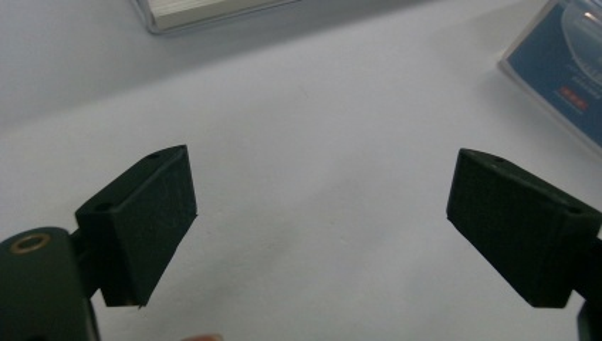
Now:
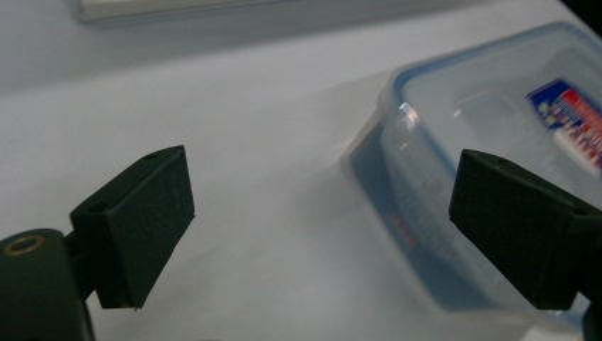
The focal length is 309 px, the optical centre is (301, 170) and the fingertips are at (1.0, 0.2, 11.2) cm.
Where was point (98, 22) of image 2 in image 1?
[168, 31]
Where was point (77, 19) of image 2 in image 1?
[148, 30]
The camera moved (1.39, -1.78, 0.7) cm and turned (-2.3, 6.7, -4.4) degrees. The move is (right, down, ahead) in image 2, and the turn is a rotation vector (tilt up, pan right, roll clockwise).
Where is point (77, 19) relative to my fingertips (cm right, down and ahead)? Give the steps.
In image 1: (148, 30)
Lens distortion: small
Without the rotation = (148, 30) rotated by (2.3, -6.7, 4.4) degrees = (109, -9)
Disparity in x = 109 - 77 = 32 px
Pixels from centre = 109 - 301 = -192 px
Depth = (focal length * move right - pixels from centre * move ahead) / disparity = (309 * 1.39 - (-192) * 0.7) / 32 = (429.51 - (-134.4)) / 32 = 563.91 / 32 = 17.6 cm
Right of the camera ≈ -12.9 cm
Down from the camera ≈ -8.7 cm
Offset = (right, down, depth) - fingertips = (-12.9, -8.7, 17.6) - (1.0, 0.2, 11.2) = (-13.9, -8.9, 6.4) cm
Is that point where the fingertips would close? no
